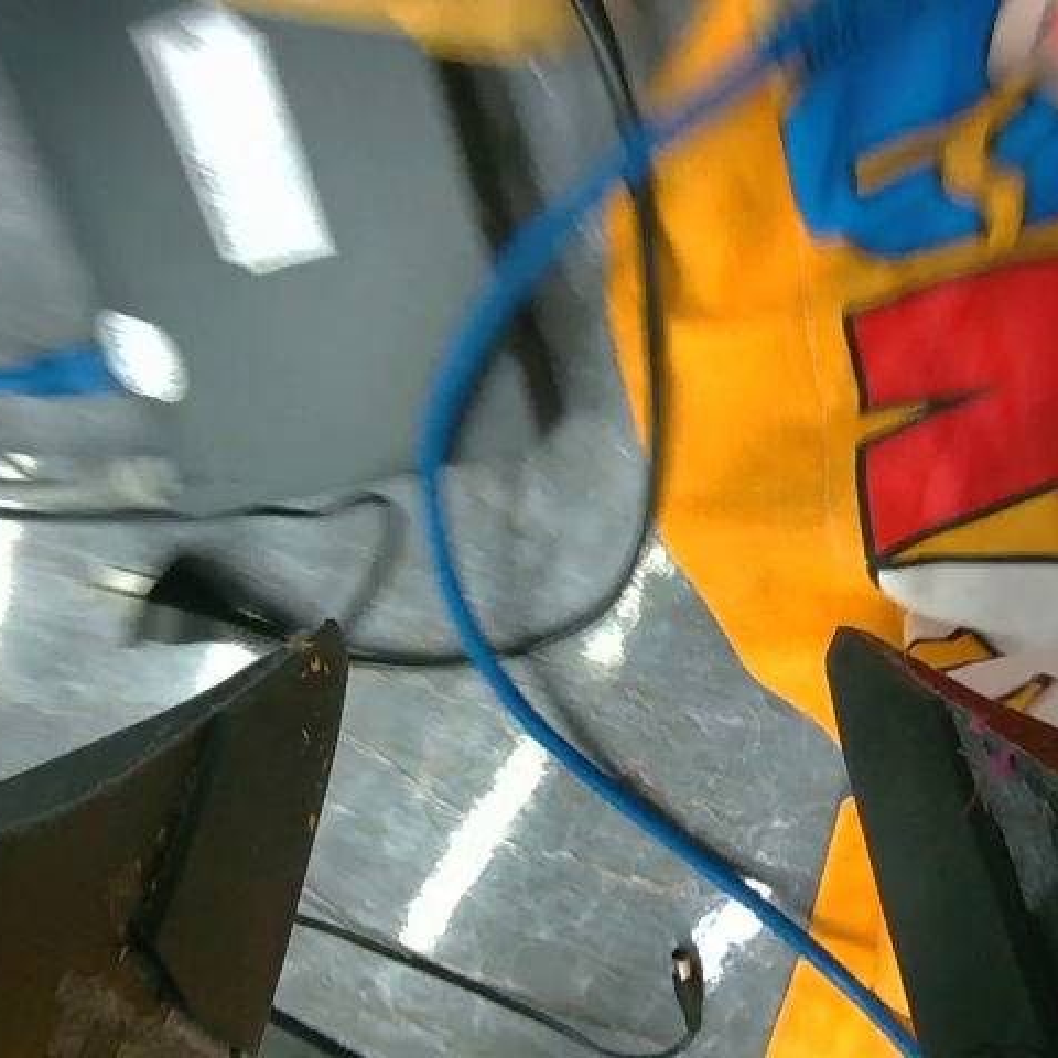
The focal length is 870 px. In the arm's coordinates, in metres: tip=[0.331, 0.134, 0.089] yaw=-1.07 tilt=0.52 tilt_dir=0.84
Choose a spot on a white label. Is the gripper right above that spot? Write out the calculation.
White label: at (208, 60)
Spot straight below the gripper: (645, 500)
Gap right in the picture ≈ -0.090 m
Gap up in the picture ≈ 0.100 m
Picture right, in the arm's axes = (cos(yaw), sin(yaw)) = (cos(-1.07), sin(-1.07)) = (0.480, -0.877)
Picture up, in the arm's axes = (-sin(yaw), cos(yaw)) = (0.877, 0.480)
Move = gap right * picture right + gap up * picture up = -0.090 * (0.480, -0.877) + 0.100 * (0.877, 0.480) = (0.045, 0.127) m
Target = tip + move = (0.331, 0.134) + (0.045, 0.127) = (0.376, 0.261) m
Distance to move = sqrt(0.045^2 + 0.127^2) = 0.135 m
Lined up (within 0.02 m)? 0.135 >= 0.02, so no
